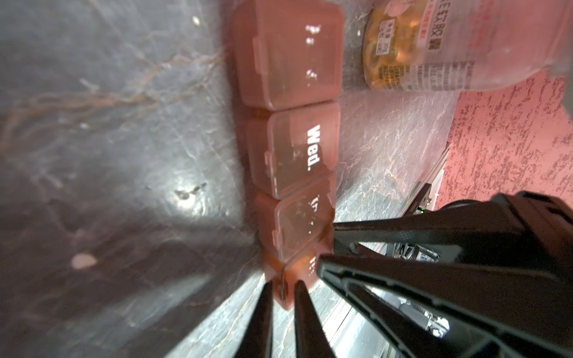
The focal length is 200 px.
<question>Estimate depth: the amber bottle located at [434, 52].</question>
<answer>Somewhere near 10.2cm.</answer>
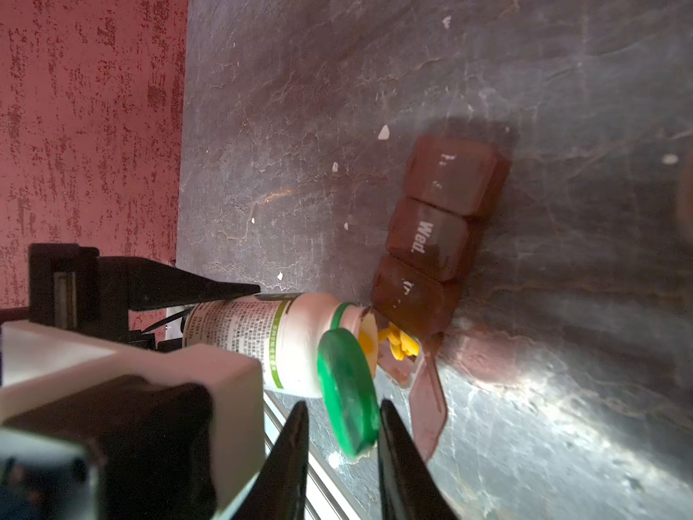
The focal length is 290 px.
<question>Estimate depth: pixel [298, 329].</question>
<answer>Somewhere near 13.8cm.</answer>
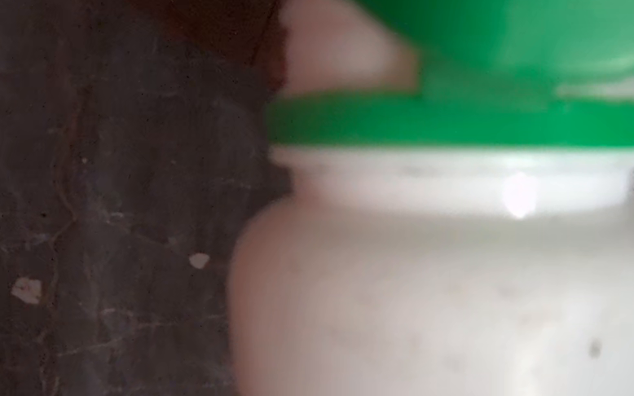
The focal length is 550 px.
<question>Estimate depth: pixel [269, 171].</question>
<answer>Somewhere near 15.2cm.</answer>
